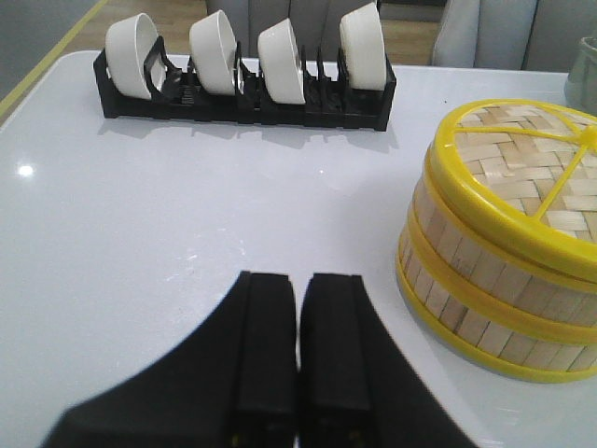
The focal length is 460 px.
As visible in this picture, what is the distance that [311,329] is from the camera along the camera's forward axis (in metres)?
0.094

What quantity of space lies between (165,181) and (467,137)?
344 millimetres

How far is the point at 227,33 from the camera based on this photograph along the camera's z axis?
663 millimetres

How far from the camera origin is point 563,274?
306mm

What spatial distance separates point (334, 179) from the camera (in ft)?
1.883

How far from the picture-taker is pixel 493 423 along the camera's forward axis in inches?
13.94

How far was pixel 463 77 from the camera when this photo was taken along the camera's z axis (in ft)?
2.708

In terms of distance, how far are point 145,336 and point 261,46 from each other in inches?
15.88

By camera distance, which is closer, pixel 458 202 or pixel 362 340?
pixel 362 340

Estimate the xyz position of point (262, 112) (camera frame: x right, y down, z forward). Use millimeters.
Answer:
(-52, -129, 648)

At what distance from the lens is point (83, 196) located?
1.694 feet

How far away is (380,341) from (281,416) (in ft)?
0.088

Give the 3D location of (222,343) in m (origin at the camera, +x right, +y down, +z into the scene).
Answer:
(-0.014, 0.026, 0.085)

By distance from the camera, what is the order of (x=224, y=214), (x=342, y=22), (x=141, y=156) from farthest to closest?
(x=342, y=22), (x=141, y=156), (x=224, y=214)

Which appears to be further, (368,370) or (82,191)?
(82,191)

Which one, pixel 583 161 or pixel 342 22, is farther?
pixel 342 22

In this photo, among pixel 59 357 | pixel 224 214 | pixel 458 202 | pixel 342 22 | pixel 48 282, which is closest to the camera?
pixel 458 202

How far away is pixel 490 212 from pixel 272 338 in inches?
10.59

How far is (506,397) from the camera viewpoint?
37.1 cm

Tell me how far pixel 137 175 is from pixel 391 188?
0.310 metres

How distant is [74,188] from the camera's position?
0.526m

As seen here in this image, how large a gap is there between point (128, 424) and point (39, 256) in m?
0.447

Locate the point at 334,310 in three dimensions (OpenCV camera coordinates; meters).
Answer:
(0.008, 0.023, 0.100)
